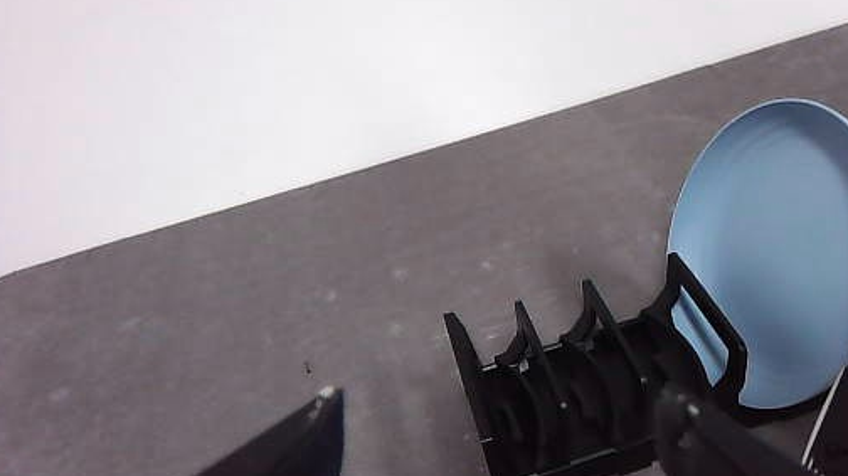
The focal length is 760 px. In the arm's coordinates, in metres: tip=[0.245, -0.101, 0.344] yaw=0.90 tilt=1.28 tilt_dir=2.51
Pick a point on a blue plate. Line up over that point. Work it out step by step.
Blue plate: at (783, 227)
Going straight down, the gripper lands: below the image
Gap right in the image: about 0.157 m
Gap up in the image: about 0.331 m
Image right, in the arm's axes = (cos(yaw), sin(yaw)) = (cos(0.90), sin(0.90)) = (0.622, 0.783)
Image up, in the arm's axes = (-sin(yaw), cos(yaw)) = (-0.783, 0.622)
Move = gap right * image right + gap up * image up = 0.157 * (0.622, 0.783) + 0.331 * (-0.783, 0.622) = (-0.162, 0.329) m
Goal = tip + move = (0.245, -0.101) + (-0.162, 0.329) = (0.083, 0.228) m
Distance to move = sqrt((-0.162)^2 + 0.329^2) = 0.367 m
Lined up to begin with (within 0.02 m)? 0.367 >= 0.02, so no
